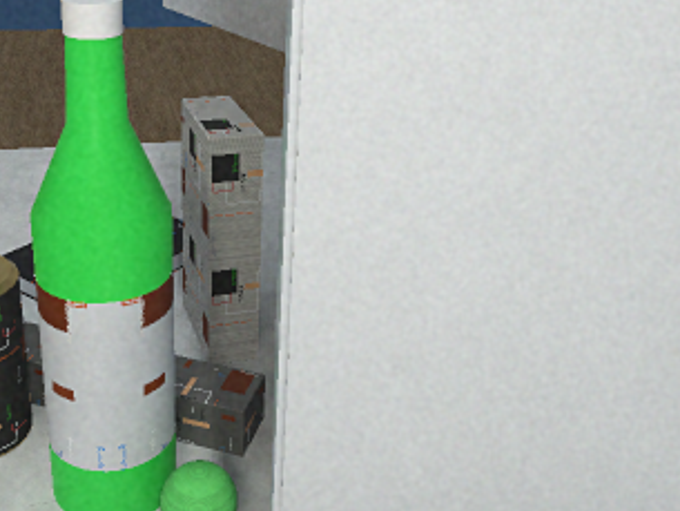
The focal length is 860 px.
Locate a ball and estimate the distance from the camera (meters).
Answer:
(199, 500), 0.485 meters

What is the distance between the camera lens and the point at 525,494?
1.218 feet

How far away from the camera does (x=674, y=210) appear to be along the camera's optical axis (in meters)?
0.314

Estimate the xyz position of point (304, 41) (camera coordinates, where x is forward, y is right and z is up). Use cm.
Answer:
(27.8, -1.2, 7.0)

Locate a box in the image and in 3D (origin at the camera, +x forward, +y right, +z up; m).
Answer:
(221, 226), at (0.608, -0.084, 0.021)

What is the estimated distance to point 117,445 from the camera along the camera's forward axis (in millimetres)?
488

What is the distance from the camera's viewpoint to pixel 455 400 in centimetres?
34.8

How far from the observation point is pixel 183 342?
684 millimetres

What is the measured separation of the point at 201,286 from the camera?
650 millimetres

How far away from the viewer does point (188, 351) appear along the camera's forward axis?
674mm

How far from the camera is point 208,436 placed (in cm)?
57.3
